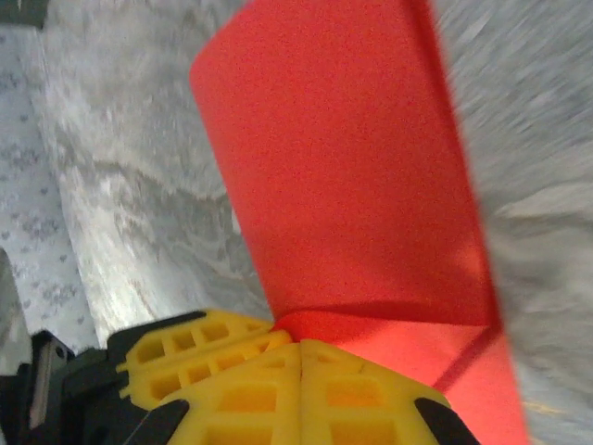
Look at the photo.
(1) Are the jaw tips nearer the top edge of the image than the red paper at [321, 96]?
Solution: No.
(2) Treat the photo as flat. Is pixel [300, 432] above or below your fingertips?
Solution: Pixel [300, 432] appears below the fingertips in the photo.
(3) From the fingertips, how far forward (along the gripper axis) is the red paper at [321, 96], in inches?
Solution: It's 1.8 inches.
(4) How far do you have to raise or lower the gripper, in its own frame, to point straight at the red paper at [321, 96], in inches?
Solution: Move 2.3 inches up.
